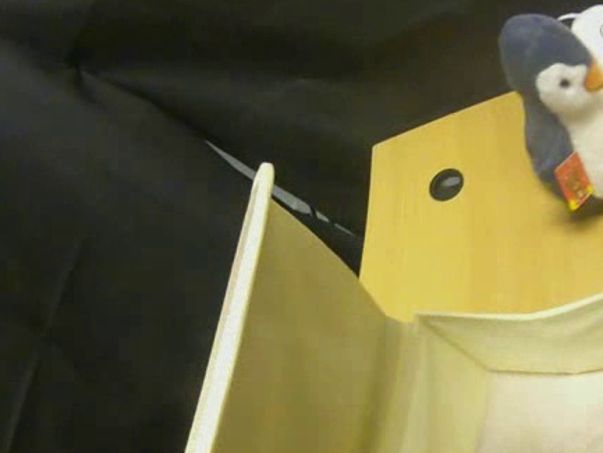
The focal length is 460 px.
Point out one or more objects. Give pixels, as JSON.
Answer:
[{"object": "cream lid panel", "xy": [226, 360]}, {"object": "grey-and-white penguin", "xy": [575, 114]}]

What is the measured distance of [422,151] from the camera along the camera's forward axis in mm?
715

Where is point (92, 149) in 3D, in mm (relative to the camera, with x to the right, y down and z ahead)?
(-372, -178, 780)

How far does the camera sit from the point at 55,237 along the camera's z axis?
69.4 cm

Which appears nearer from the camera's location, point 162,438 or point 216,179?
point 162,438

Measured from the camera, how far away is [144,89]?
0.848 m

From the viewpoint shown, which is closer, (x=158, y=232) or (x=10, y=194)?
(x=10, y=194)

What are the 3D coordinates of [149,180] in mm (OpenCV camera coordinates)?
(-281, -107, 837)

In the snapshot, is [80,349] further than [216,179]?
No

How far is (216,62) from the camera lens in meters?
0.743

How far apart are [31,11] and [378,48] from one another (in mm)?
586

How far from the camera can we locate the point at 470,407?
0.354 metres

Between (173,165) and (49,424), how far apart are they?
0.600 m

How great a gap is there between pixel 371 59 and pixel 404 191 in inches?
9.29

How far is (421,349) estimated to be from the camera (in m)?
0.324

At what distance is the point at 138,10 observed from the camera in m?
0.640

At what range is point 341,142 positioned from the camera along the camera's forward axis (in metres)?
0.881

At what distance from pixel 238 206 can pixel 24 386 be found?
1.901 ft
